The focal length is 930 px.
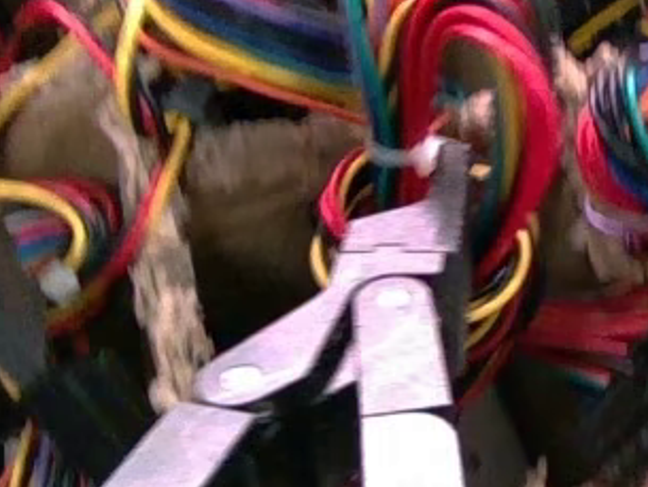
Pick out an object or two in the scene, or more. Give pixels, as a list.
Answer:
- wires (462,41)

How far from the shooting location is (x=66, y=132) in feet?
0.58

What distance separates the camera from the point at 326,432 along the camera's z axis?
0.324 feet

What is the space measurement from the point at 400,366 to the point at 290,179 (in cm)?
9.6

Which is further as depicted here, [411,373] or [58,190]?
[58,190]

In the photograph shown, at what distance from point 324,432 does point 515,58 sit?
2.81 inches

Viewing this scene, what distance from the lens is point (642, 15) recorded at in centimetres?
24.1

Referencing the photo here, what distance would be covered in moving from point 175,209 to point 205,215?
0.61 inches

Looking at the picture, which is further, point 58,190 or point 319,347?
point 58,190

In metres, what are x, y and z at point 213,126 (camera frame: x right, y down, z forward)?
(-0.020, -0.022, 0.182)

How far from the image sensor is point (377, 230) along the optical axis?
0.401 feet

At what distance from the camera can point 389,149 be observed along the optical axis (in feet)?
0.50

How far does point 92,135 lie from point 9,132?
13mm

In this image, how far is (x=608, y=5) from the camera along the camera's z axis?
244 millimetres

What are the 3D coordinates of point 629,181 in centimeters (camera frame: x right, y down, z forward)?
(6.3, -1.2, 18.3)

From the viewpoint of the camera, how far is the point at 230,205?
18.7 cm

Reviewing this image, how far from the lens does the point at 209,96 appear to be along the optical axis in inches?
7.09
